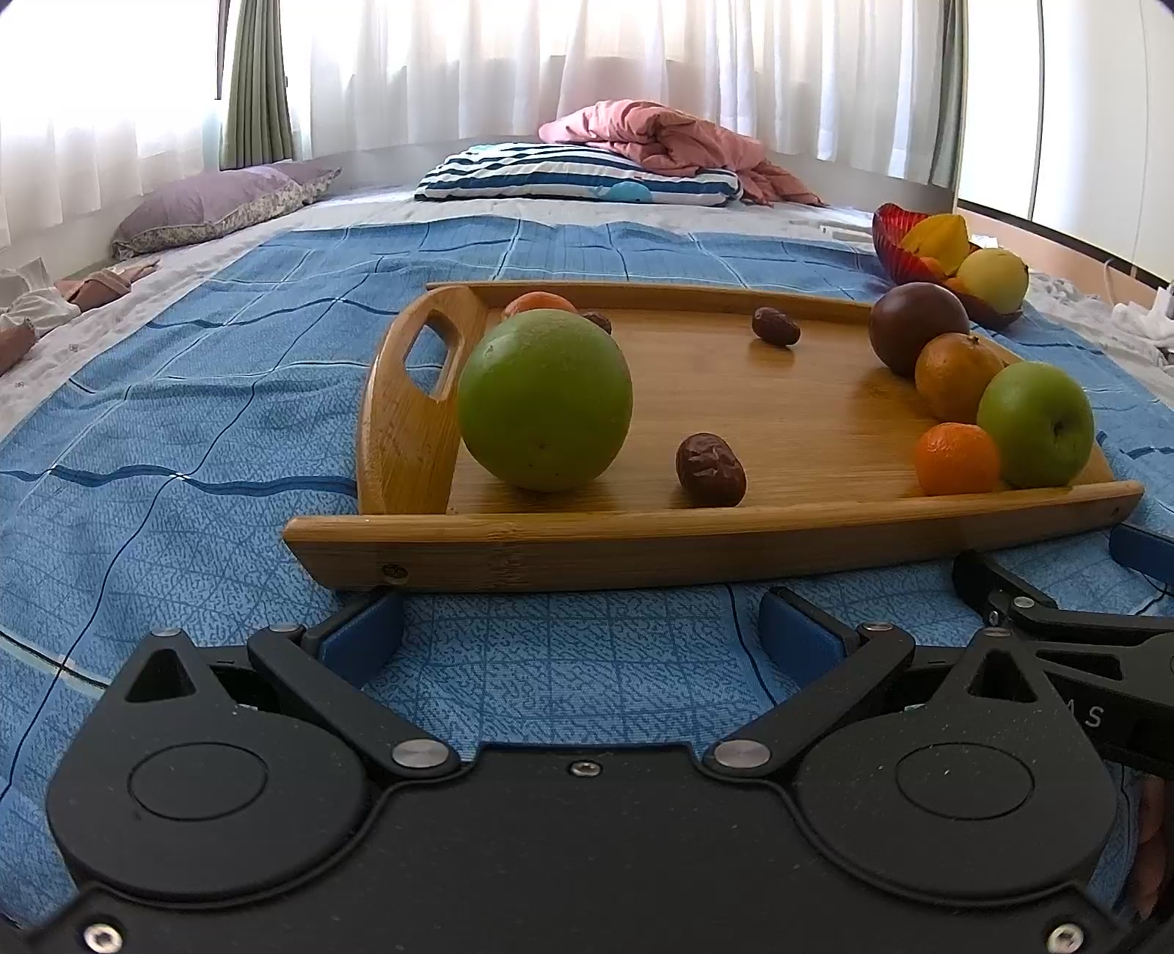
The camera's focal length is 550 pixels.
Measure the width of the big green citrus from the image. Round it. 0.06 m
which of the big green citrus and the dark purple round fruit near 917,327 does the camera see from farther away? The dark purple round fruit
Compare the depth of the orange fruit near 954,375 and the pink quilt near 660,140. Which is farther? The pink quilt
